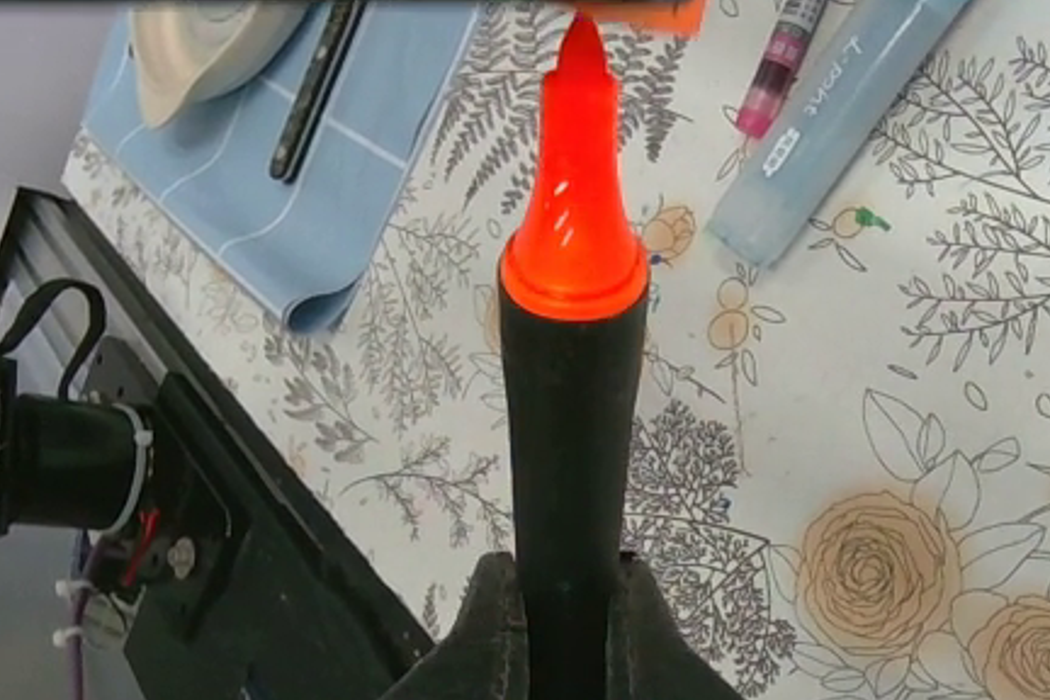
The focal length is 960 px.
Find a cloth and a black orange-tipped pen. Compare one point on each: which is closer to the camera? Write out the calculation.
Cloth: at (997, 484), depth ≈ 20.9 cm
Black orange-tipped pen: at (574, 266), depth ≈ 9.6 cm
Compare the depths: 9.6 < 20.9
Closer to the camera: black orange-tipped pen
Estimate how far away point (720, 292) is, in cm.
26.5
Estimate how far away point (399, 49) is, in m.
0.382
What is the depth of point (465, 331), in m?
0.334
